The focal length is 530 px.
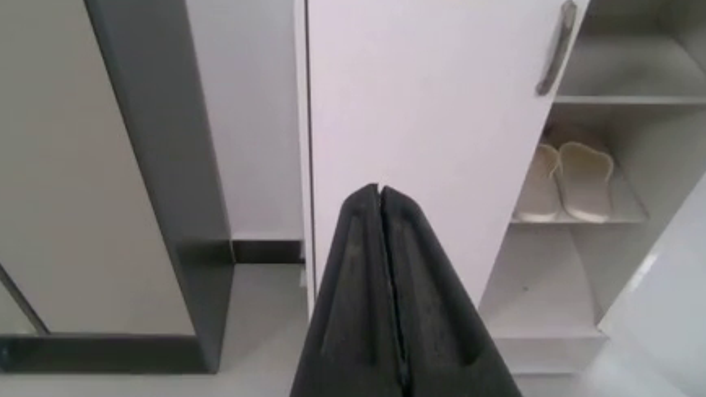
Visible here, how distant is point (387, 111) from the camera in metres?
0.54

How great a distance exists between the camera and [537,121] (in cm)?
55.2

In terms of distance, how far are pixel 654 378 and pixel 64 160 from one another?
101.3cm

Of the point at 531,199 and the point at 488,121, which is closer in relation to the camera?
the point at 488,121

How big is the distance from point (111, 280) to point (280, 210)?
36.7cm

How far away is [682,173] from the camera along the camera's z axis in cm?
68.3

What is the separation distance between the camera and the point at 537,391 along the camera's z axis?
0.95m

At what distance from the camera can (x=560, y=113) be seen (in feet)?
2.83

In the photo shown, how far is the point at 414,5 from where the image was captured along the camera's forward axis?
0.46 metres

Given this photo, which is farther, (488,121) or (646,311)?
(646,311)

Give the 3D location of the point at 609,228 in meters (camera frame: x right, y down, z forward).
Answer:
(0.404, 0.049, 0.861)

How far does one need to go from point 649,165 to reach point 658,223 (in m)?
0.09

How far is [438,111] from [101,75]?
0.32 meters

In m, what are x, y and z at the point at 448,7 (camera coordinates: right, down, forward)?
(0.079, -0.161, 0.466)

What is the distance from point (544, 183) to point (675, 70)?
21.8 cm

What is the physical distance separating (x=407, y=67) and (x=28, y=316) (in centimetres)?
68.3

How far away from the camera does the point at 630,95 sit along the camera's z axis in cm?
62.6

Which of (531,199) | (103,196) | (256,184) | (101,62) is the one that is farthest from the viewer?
(256,184)

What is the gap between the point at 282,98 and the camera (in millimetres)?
851

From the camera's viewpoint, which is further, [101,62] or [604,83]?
[604,83]

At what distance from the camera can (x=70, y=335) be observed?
2.727 feet

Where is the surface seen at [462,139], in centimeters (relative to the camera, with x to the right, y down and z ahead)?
(11.3, -6.1, 56.7)

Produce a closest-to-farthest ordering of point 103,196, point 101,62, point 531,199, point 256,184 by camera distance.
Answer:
point 101,62
point 103,196
point 531,199
point 256,184
